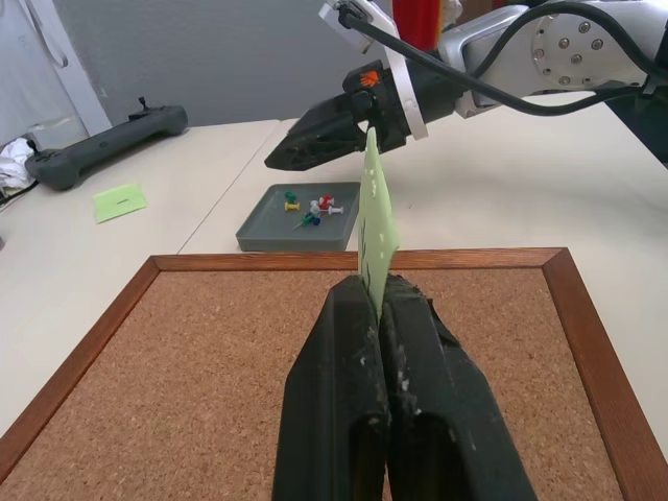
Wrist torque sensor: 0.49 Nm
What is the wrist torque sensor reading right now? 0.49 Nm
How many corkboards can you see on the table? Just one
distance camera the pushpins at (313, 207)
[cm] 36 centimeters.
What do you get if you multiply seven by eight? Fifty-six (56)
Say which is nearer to the lens: the tray at (273, 220) or pixel (409, 286). Pixel (409, 286).
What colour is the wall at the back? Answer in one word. Grey
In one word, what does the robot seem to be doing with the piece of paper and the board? Pinning
